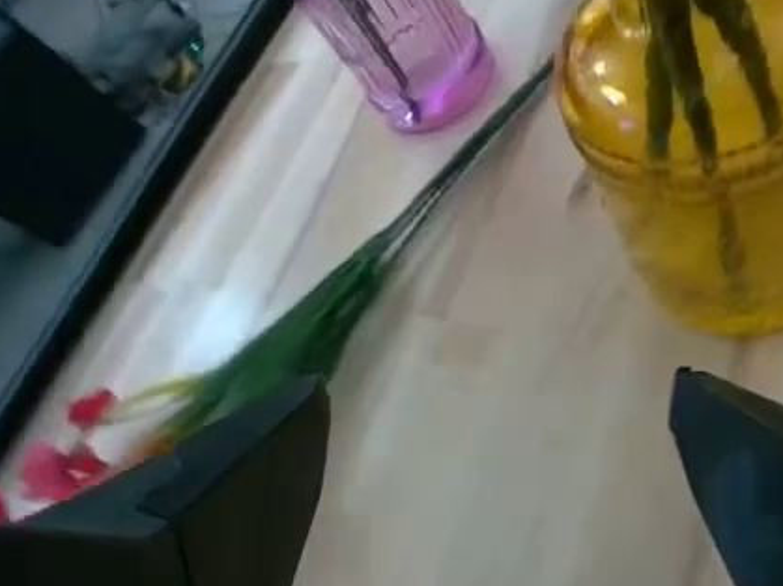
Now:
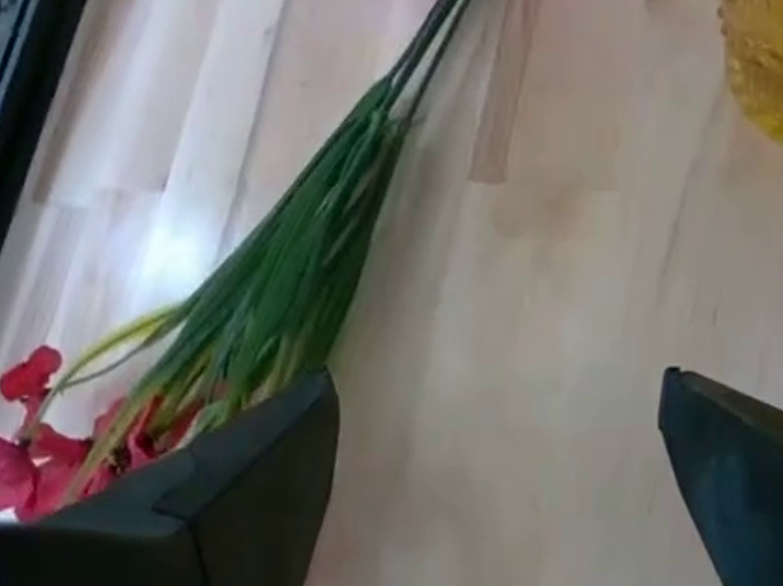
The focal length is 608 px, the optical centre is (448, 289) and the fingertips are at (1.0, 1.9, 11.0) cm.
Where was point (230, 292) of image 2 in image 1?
[235, 372]
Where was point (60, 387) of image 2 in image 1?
[109, 421]
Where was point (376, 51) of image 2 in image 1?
[383, 211]
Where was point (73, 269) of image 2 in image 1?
[144, 335]
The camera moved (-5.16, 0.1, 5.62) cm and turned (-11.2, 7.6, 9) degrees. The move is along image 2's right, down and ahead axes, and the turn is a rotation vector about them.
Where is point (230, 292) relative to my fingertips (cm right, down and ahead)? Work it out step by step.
Match in image 1: (235, 372)
Lens distortion: small
Without the rotation = (235, 372) rotated by (11.2, -7.6, -9) degrees = (150, 294)
Shift in x = 150 − 230 = -80 px
Pixels from centre = 150 − 448 = -298 px
Depth = (focal length × move right − pixels from centre × move ahead) / shift = (608 × (-5.16) − (-298) × 5.62) / (-80) = (-3137.28 − (-1674.76)) / (-80) = -1462.52 / (-80) = 18.3 cm
Right of the camera = (x − centre x) × depth / focal length = (230 − 448) × 18.3 / 608 = -6.6 cm
Down from the camera = (y − centre y) × depth / focal length = (292 − 289) × 18.3 / 608 = 0.1 cm
Offset = (right, down, depth) − fingertips = (-6.6, 0.1, 18.3) − (1.0, 1.9, 11.0) = (-7.6, -1.8, 7.3) cm
Would the fingertips close on that exact spot? no
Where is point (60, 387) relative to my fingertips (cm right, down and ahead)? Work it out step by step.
Match in image 1: (109, 421)
Lens distortion: small
Without the rotation = (109, 421) rotated by (11.2, -7.6, -9) degrees = (26, 367)
Shift in x = 26 − 60 = -34 px
Pixels from centre = 26 − 448 = -422 px
Depth = (focal length × move right − pixels from centre × move ahead) / shift = (608 × (-5.16) − (-422) × 5.62) / (-34) = (-3137.28 − (-2371.64)) / (-34) = -765.64 / (-34) = 22.5 cm
Right of the camera ≈ -14.5 cm
Down from the camera ≈ 3.7 cm
Offset = (right, down, depth) − fingertips = (-14.5, 3.7, 22.5) − (1.0, 1.9, 11.0) = (-15.5, 1.8, 11.5) cm
Would the fingertips close on that exact spot? no
